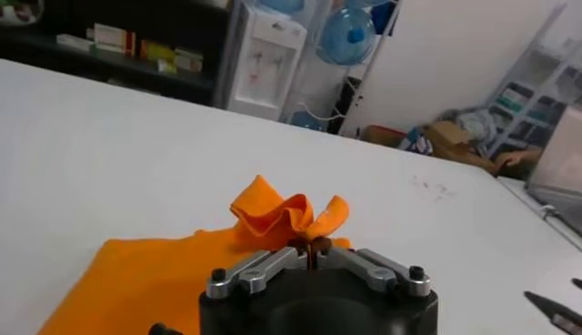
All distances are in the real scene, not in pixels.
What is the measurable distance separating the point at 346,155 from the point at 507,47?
225.0 cm

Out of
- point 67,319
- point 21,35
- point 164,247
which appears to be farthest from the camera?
point 21,35

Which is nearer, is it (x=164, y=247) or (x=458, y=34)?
(x=164, y=247)

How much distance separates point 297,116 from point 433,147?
1071 millimetres

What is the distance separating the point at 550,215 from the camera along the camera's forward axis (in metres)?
0.77

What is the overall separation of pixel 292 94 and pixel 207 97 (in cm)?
54.6

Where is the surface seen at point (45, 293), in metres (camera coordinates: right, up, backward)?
(-0.209, -0.104, -0.249)

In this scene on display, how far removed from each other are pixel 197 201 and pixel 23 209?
0.18 metres

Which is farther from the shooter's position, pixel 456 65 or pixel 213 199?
pixel 456 65

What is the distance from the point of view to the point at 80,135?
421 millimetres

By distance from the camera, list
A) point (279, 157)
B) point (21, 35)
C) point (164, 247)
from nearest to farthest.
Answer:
point (164, 247)
point (279, 157)
point (21, 35)

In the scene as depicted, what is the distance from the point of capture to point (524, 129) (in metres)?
2.54

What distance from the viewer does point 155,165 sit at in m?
0.42

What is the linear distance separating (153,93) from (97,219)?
166.6cm

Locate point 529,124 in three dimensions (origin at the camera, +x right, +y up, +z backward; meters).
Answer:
(2.005, 0.390, -2.512)

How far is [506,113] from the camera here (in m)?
2.33

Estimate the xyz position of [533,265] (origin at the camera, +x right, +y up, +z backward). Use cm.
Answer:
(44.8, -17.7, -55.3)

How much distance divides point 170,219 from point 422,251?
0.38 metres

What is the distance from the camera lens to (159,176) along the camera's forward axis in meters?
0.41

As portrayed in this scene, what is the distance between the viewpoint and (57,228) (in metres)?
0.30

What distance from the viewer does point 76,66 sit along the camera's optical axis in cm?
159.9

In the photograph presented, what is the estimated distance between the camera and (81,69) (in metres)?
1.61

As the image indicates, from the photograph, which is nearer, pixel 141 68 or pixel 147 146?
pixel 147 146
